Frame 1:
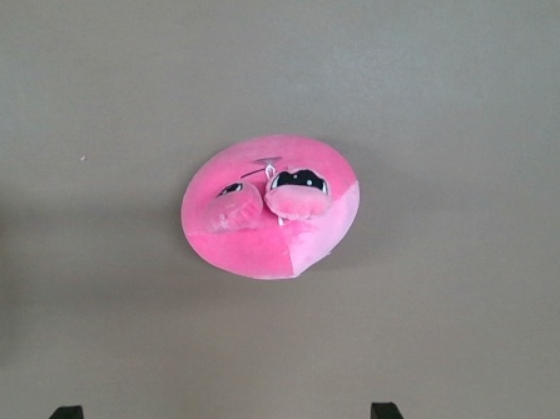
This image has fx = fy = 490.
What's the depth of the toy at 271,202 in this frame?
41.8 cm
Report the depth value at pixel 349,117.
57.7 cm
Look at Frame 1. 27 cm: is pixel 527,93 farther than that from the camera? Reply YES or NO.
YES
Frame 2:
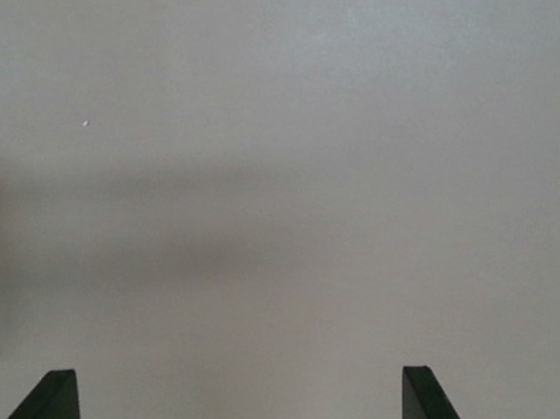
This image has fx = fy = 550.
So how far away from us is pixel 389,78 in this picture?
58.1 cm
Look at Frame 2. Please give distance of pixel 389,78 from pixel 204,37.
20.2 cm
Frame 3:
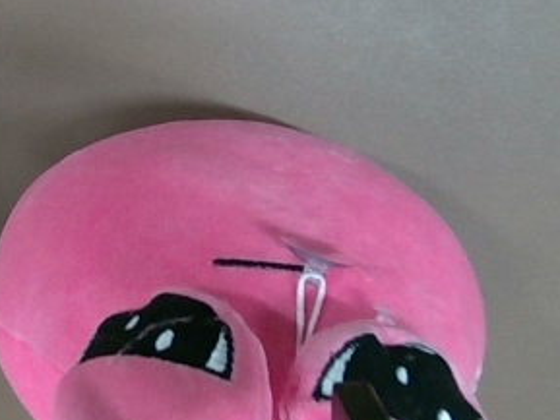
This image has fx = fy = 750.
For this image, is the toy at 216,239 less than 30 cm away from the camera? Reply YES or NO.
YES
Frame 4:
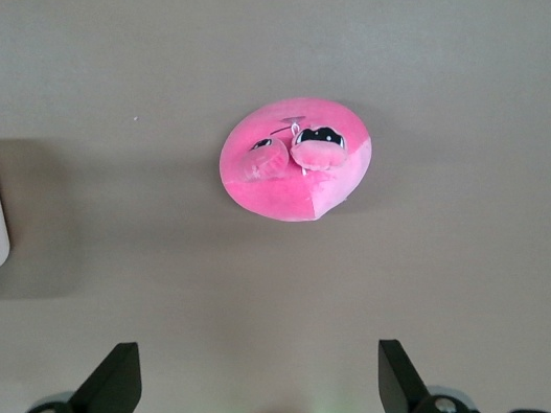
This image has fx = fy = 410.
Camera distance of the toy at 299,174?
43.3 cm
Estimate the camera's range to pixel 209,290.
64.4 cm
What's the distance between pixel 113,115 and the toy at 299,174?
31.2 cm
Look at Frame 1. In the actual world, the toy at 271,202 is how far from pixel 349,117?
20.9 cm
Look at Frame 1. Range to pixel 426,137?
58.0 cm
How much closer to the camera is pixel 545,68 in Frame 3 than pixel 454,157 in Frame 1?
23.7 cm
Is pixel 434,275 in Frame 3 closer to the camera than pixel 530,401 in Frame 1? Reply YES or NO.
YES
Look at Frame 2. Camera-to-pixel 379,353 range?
65.3 cm
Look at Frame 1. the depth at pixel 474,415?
63.9 cm
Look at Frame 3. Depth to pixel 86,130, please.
33.4 cm
